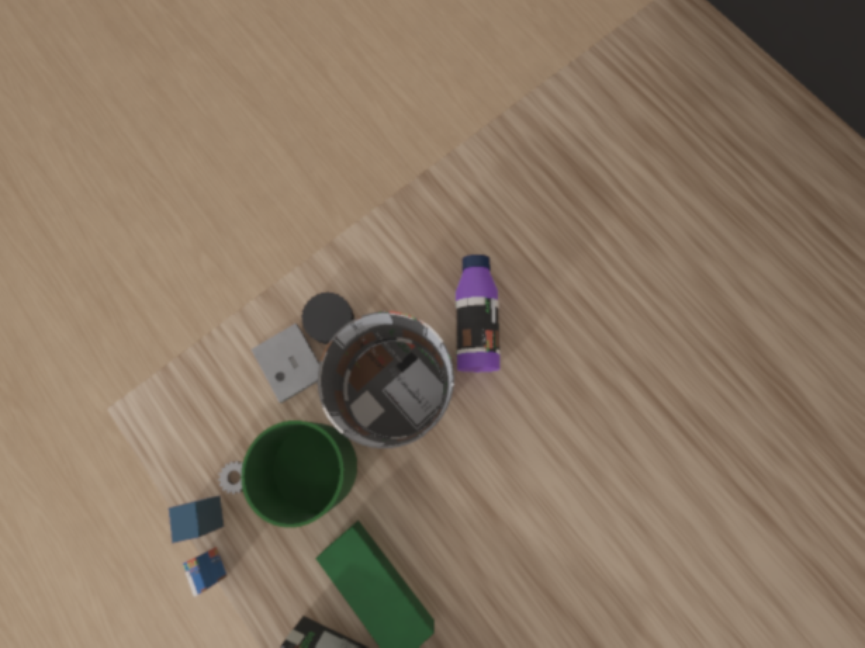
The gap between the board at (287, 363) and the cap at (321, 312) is 0.006 metres.
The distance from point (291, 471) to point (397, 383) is 0.139 metres.
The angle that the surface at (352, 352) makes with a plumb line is 5 degrees.
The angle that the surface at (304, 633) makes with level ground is 90 degrees.
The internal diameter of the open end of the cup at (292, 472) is 0.083 metres.
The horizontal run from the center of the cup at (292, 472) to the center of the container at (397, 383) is 0.114 metres.
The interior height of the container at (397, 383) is 0.105 metres.
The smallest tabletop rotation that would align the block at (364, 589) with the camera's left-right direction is 50 degrees.
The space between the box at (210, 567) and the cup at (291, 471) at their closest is 0.077 metres.
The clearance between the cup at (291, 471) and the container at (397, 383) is 0.012 metres.
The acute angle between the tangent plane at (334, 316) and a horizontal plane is 0 degrees.
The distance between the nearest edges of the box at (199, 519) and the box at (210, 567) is 0.017 metres.
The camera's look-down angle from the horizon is 78 degrees.
